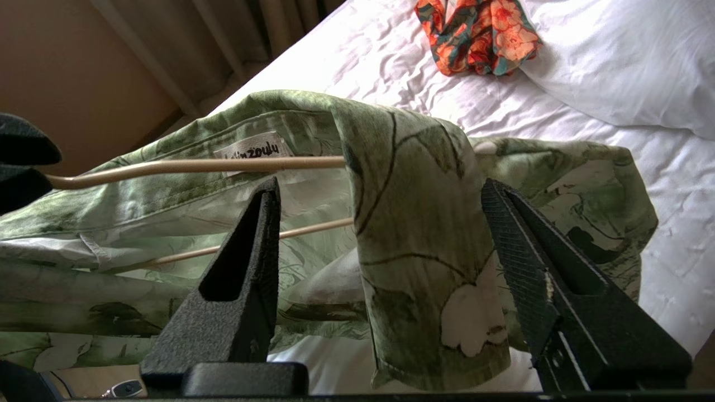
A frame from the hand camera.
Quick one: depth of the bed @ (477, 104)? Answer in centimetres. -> 90.6 cm, roughly.
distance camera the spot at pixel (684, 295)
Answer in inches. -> Roughly 26.9 in.
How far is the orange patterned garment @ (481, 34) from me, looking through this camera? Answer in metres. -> 0.869 m from the camera.
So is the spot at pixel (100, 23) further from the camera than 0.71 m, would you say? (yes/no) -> yes
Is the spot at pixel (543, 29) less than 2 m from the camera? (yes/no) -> yes
